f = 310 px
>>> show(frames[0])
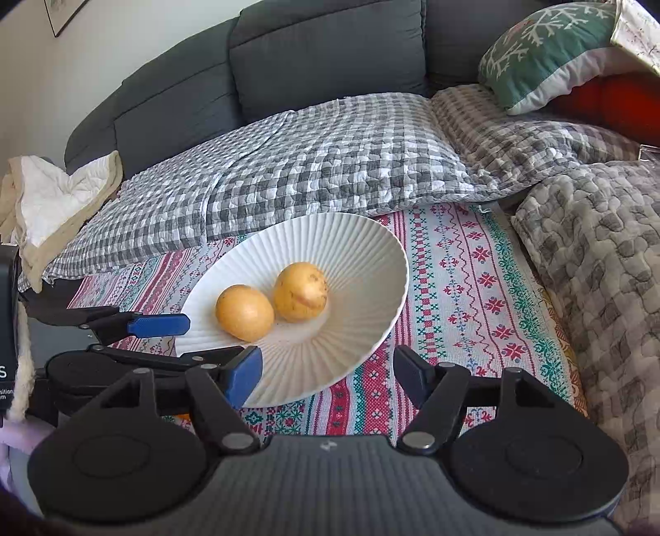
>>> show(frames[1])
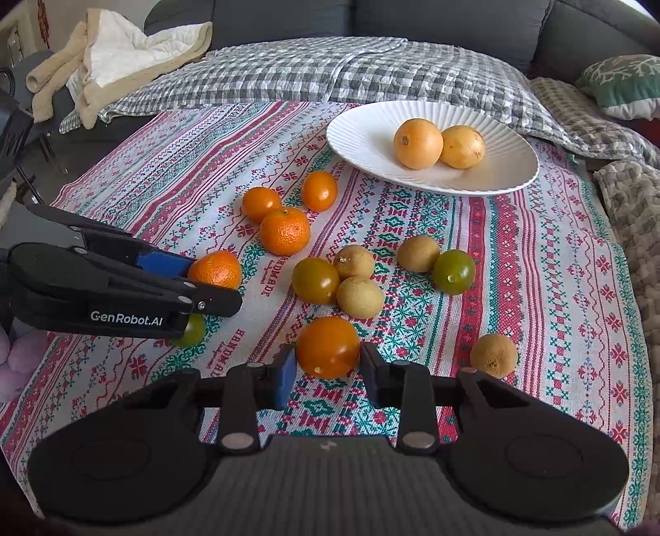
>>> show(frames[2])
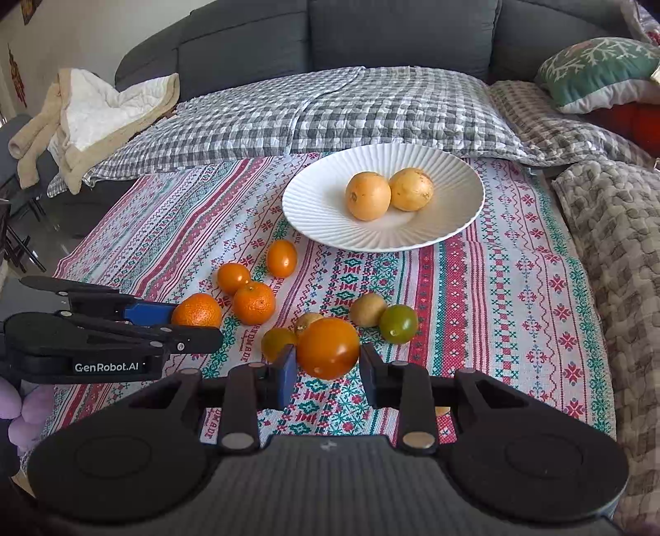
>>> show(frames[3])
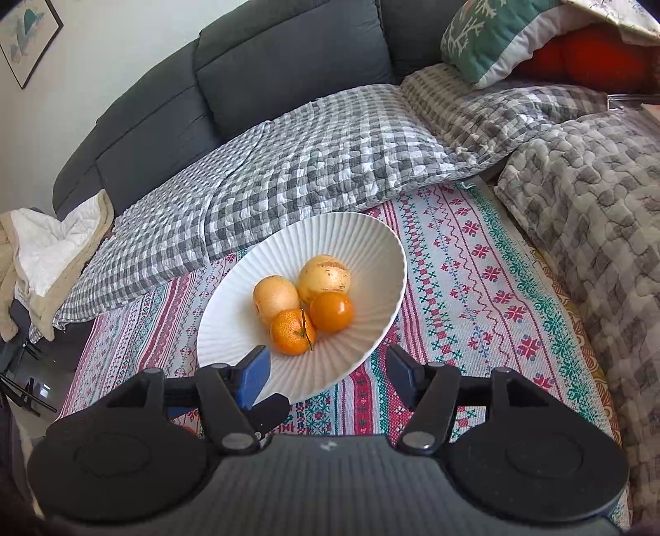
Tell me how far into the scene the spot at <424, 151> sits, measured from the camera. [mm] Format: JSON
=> {"result_mm": 329}
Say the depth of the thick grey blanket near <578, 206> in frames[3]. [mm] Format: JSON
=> {"result_mm": 177}
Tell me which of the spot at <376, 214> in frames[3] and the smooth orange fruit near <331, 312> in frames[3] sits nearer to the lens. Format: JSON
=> {"result": "smooth orange fruit near <331, 312> in frames[3]"}
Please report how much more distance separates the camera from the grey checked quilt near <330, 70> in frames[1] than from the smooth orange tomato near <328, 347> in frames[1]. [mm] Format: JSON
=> {"result_mm": 270}
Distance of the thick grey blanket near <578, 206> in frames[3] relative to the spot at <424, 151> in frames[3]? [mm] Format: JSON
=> {"result_mm": 197}
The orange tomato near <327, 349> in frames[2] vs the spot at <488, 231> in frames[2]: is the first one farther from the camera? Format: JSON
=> {"result": false}
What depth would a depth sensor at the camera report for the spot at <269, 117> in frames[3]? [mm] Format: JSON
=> {"result_mm": 765}
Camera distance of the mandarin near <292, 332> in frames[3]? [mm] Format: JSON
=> {"result_mm": 239}
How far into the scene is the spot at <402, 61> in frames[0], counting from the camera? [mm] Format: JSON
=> {"result_mm": 608}
